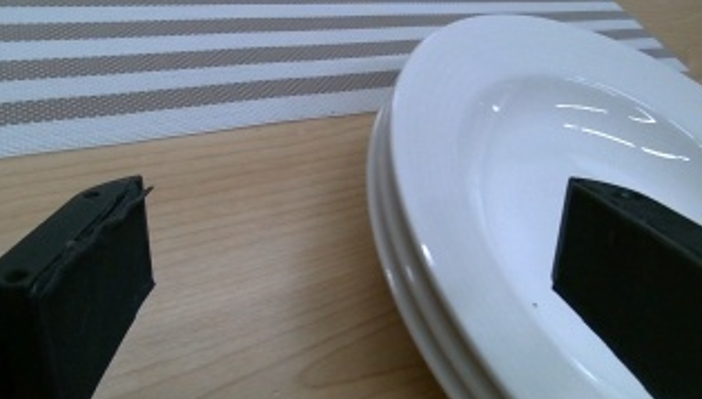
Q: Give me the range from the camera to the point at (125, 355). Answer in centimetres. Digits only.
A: 13.9
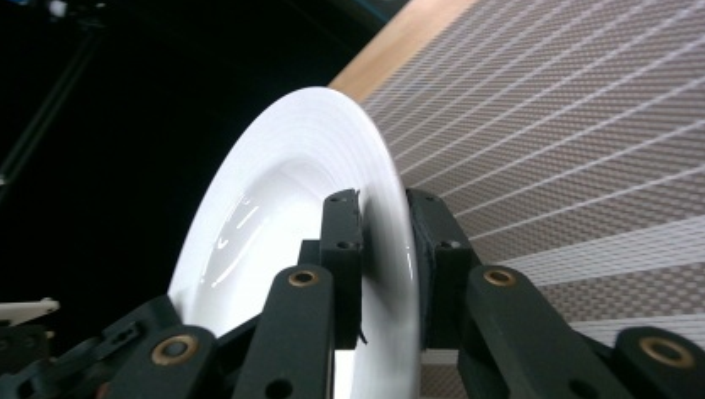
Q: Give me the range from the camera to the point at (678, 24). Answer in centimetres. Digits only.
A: 11.1
